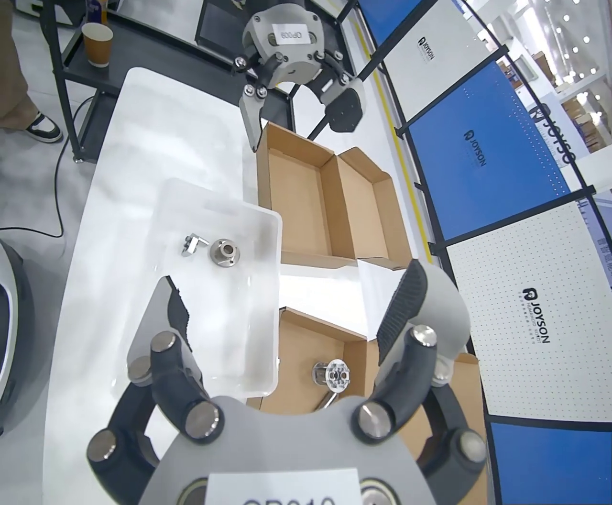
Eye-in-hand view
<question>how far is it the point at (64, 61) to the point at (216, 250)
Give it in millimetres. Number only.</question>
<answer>752</answer>
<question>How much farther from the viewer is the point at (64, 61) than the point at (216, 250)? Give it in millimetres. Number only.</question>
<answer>140</answer>
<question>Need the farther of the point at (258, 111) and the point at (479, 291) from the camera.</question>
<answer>point at (479, 291)</answer>
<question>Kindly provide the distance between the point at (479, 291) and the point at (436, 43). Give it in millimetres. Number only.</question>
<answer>2473</answer>
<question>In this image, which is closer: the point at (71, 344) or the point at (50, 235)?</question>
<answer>point at (71, 344)</answer>
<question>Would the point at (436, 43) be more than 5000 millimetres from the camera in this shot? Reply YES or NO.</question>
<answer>NO</answer>
